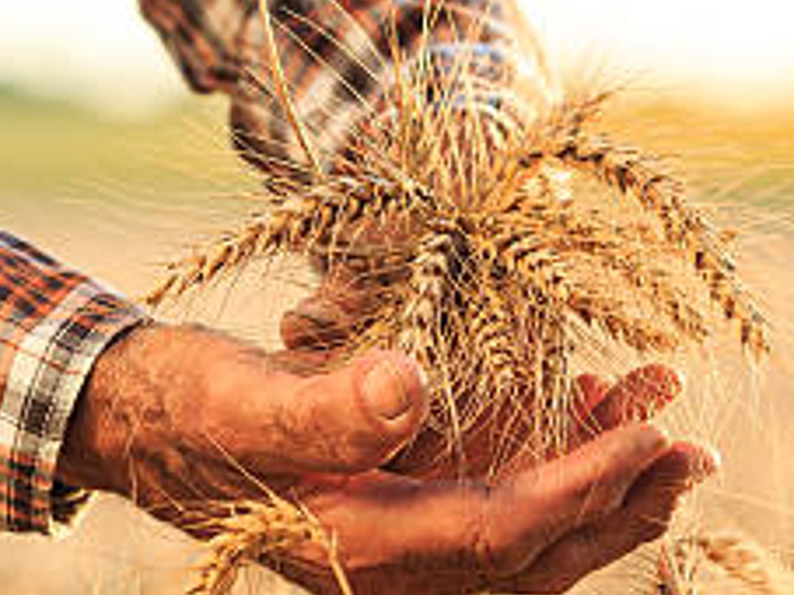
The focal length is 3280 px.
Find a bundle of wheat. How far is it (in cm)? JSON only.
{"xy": [501, 260], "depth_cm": 94.5}
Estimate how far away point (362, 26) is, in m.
1.179
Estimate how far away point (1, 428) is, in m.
0.962
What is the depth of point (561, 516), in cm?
94.6
